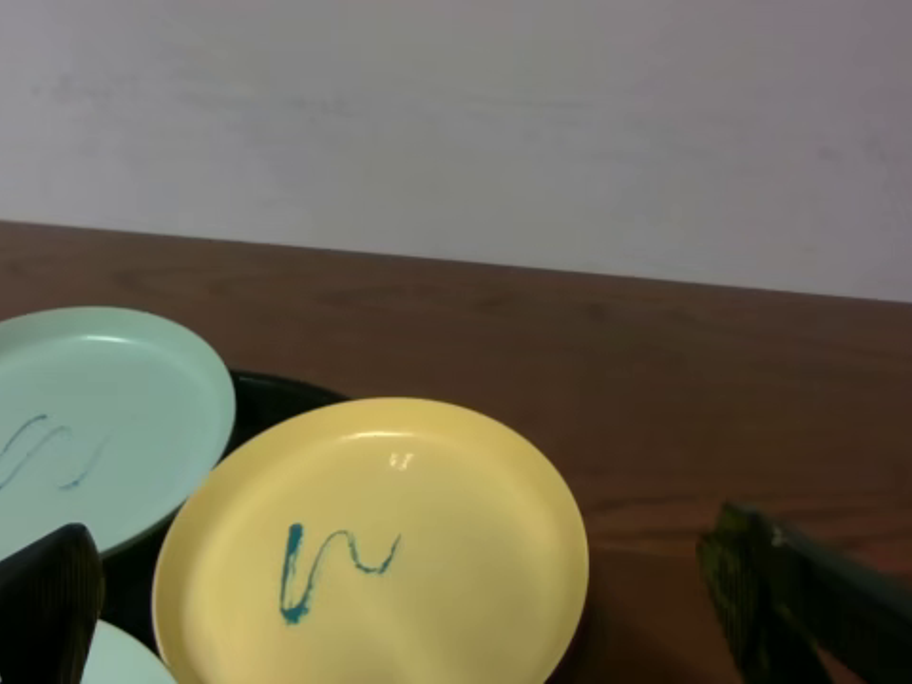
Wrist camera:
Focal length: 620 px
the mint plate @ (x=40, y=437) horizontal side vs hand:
left
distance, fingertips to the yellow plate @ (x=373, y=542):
199 mm
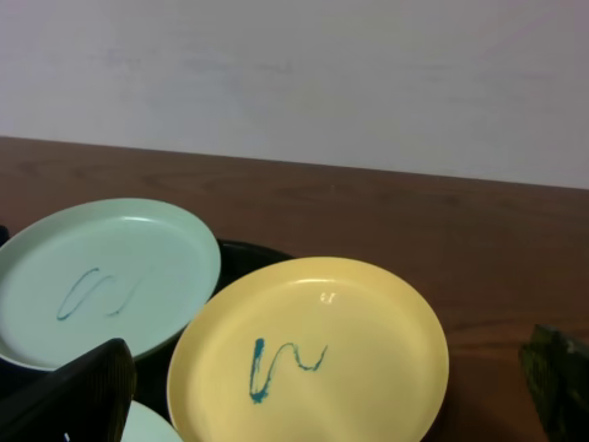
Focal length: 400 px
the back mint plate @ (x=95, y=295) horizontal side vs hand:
left
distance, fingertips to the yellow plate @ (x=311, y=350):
199 mm
